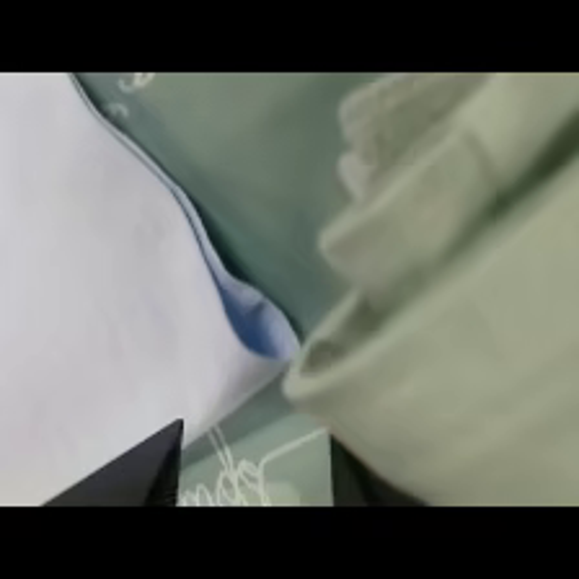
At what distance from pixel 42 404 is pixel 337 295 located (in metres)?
0.204

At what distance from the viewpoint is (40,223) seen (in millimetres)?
250

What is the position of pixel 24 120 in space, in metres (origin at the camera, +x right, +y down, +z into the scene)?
(-0.086, -0.077, 0.227)

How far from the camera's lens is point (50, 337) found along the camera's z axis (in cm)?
28.6

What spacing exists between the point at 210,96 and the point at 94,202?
0.240 ft

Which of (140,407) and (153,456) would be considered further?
(140,407)

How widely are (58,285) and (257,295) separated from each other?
111mm

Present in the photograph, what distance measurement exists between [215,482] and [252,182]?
0.131 m

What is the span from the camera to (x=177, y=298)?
221 mm

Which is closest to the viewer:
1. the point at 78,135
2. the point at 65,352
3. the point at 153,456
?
the point at 153,456

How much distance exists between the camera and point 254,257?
0.619 feet

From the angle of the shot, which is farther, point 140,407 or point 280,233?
point 140,407

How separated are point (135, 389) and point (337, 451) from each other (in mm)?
111

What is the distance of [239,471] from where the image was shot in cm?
23.6

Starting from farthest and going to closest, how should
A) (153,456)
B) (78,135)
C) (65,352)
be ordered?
(65,352)
(78,135)
(153,456)

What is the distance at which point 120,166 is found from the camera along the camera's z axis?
20.8 cm

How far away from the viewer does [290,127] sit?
0.531ft

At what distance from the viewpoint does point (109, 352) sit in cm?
26.2

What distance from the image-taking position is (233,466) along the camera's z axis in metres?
0.236

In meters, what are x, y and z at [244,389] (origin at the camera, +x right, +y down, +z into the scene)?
(-0.003, 0.025, 0.217)

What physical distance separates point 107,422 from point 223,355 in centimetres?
10.2

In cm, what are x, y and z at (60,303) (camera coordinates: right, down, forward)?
(-8.6, -0.8, 26.8)
